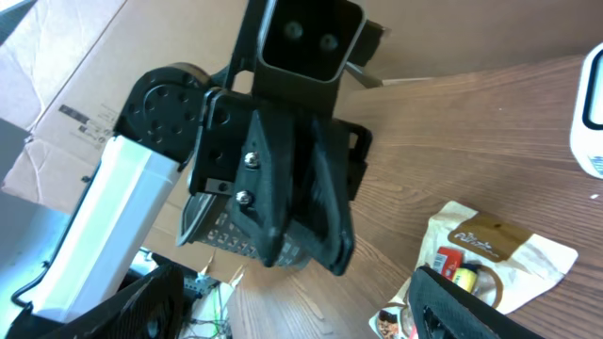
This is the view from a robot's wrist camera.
depth from camera for the spot at (383,187)
Give it in centimeters. Leave out the unit.

61.5

Depth check: which is nearer the camera, the spot at (531,203) or the spot at (420,129)?

spot at (531,203)

Range to the spot at (494,79)? Give it in centimeters. Leave out the unit.

51.7

Along the viewing direction, how far away is the spot at (51,312)? Give it in centimeters. Leave out the unit.

24.8

